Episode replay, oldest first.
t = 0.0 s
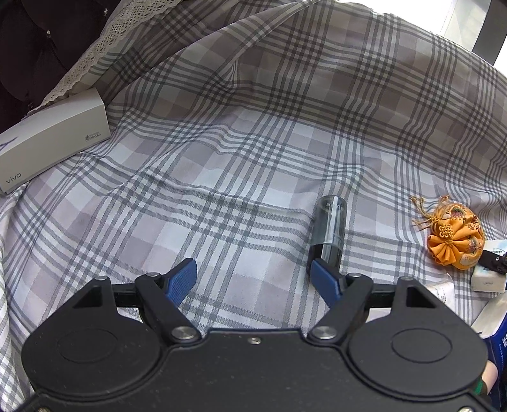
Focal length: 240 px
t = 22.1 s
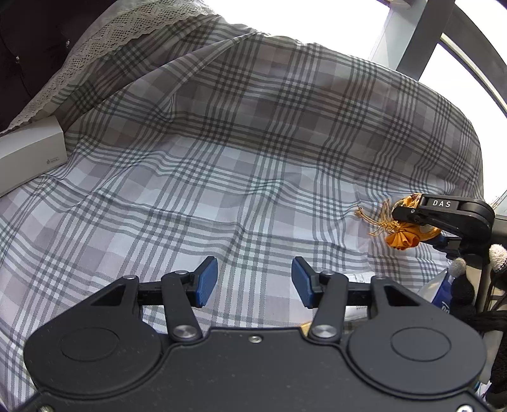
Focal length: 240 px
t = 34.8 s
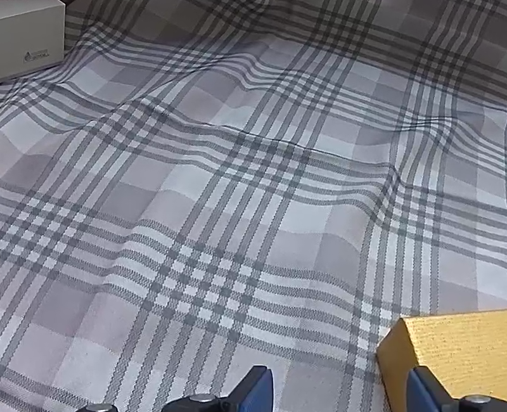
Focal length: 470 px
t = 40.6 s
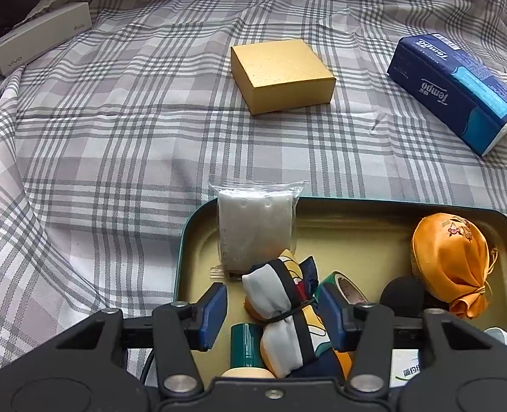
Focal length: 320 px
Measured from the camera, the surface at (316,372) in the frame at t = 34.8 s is 20.1 cm away.
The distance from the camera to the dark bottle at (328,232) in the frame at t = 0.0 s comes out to 18.6 cm.
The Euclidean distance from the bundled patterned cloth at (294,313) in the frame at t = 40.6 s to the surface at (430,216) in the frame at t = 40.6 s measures 13.8 cm.
